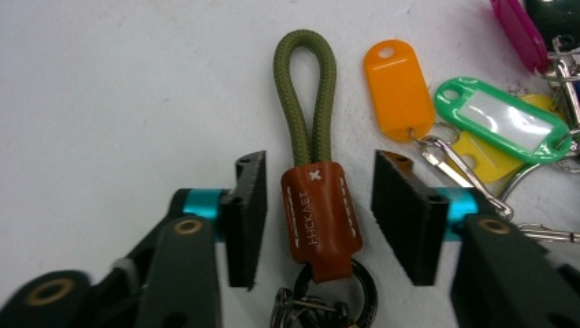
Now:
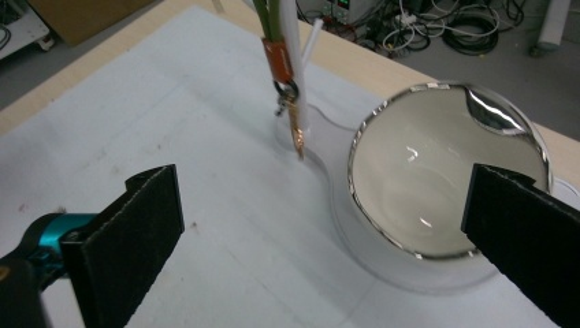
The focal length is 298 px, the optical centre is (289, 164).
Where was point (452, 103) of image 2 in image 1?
out of view
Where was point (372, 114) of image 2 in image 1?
out of view
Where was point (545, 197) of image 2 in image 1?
on the gripper
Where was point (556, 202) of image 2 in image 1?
on the gripper
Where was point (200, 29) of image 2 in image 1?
out of view
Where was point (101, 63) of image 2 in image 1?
out of view
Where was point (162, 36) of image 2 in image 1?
out of view
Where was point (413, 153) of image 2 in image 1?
out of view
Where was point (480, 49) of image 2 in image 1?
out of view
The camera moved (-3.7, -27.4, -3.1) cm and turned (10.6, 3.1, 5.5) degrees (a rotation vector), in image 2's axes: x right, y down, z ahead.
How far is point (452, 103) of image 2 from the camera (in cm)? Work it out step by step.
Match in image 1: out of view, so can't triangulate
Estimated depth ≈ 21.7 cm
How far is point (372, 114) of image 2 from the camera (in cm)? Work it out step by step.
Match in image 1: out of view, so can't triangulate
Estimated depth ≈ 23.1 cm
